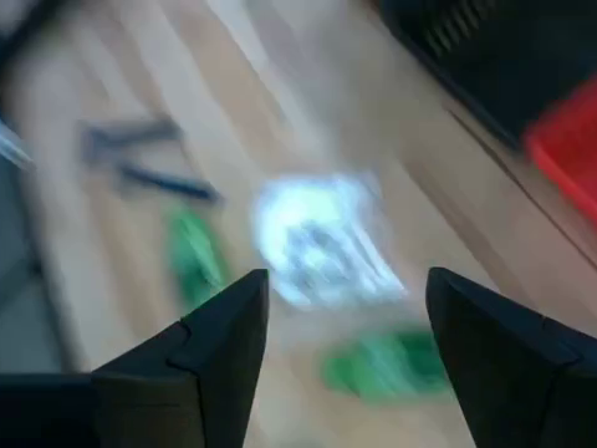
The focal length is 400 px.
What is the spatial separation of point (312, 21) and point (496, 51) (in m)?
0.14

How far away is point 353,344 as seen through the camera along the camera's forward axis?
232 mm

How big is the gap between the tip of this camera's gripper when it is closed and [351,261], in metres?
0.14

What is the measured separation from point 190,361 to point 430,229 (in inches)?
8.19

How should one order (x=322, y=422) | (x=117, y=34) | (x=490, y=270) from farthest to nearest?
(x=117, y=34), (x=322, y=422), (x=490, y=270)

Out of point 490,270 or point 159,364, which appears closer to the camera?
point 159,364

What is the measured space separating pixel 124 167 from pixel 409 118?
0.877 feet

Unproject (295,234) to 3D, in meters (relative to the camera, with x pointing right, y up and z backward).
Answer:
(-0.002, -0.007, -0.256)

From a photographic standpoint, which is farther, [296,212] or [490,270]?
[296,212]

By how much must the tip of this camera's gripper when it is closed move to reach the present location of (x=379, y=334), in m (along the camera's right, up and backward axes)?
(0.034, -0.048, -0.137)

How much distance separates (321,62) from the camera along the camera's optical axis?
1.016 ft

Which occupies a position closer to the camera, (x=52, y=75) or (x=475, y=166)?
(x=475, y=166)

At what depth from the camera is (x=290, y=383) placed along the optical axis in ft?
0.87

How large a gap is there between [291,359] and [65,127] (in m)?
0.36

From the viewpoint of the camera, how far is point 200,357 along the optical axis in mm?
63

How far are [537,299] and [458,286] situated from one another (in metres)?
0.15

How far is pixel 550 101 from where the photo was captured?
226mm

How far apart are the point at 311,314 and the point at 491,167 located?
14.2 cm

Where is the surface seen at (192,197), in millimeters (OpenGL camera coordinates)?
(-87, 22, -340)

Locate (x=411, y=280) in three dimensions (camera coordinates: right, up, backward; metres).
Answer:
(0.069, -0.034, -0.244)

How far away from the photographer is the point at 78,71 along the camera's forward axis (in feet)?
1.52

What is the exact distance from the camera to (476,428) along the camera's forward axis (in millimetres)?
81

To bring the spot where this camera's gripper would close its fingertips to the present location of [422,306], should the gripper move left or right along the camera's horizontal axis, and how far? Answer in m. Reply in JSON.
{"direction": "right", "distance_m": 0.058}

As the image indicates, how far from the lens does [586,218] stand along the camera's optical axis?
0.680 feet

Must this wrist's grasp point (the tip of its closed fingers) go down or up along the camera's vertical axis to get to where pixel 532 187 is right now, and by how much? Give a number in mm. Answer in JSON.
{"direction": "up", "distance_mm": 39}

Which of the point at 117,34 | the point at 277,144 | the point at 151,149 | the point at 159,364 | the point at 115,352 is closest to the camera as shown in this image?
the point at 159,364

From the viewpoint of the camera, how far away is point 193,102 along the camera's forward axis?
1.198 feet
